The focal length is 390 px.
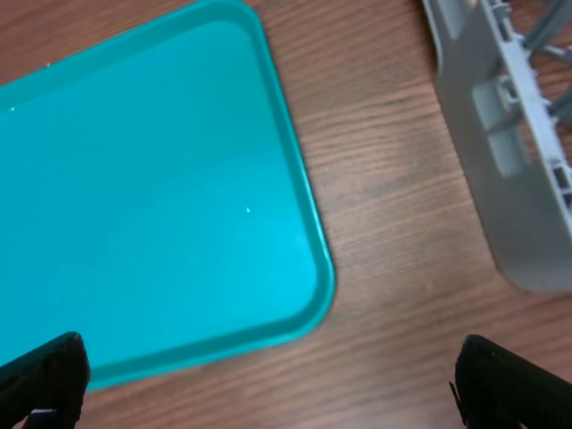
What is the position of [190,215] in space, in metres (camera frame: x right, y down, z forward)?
(-0.083, 0.001, 0.333)

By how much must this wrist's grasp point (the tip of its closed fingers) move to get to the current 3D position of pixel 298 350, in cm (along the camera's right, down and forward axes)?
(1.4, 7.2, 20.8)

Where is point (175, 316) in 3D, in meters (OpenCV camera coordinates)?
(-0.093, 0.086, 0.323)

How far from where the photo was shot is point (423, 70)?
31.3cm

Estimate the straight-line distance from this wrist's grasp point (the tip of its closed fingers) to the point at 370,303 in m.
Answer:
0.22

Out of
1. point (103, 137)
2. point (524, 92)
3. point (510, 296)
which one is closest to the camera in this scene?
point (524, 92)

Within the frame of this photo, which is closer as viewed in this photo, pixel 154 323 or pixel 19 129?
pixel 154 323

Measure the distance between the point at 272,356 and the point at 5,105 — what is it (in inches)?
14.52

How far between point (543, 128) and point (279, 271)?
0.20 metres

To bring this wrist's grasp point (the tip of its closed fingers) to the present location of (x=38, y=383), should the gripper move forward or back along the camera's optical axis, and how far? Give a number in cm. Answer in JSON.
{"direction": "back", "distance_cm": 2.1}

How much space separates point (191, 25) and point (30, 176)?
0.711 feet

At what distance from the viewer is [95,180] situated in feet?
1.17

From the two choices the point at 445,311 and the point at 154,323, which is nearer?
the point at 445,311

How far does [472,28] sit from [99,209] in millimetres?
324

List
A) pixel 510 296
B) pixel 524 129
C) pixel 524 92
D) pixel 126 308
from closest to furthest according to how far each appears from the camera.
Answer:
pixel 524 92
pixel 524 129
pixel 510 296
pixel 126 308

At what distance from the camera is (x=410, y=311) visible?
292mm

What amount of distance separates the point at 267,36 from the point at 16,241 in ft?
1.02

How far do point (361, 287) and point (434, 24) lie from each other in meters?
0.20

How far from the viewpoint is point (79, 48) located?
0.38 meters

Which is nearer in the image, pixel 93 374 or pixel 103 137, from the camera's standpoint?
pixel 93 374

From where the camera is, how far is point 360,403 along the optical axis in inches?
11.42

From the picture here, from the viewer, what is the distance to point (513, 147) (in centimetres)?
23.0

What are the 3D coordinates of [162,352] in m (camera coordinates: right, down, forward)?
(-0.104, 0.116, 0.320)

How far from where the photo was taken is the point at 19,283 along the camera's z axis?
35.8 cm

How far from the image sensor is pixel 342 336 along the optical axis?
0.980 ft

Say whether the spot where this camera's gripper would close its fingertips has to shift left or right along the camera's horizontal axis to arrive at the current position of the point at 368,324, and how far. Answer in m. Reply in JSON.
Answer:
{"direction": "right", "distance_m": 0.067}

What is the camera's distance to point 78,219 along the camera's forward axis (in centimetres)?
35.4
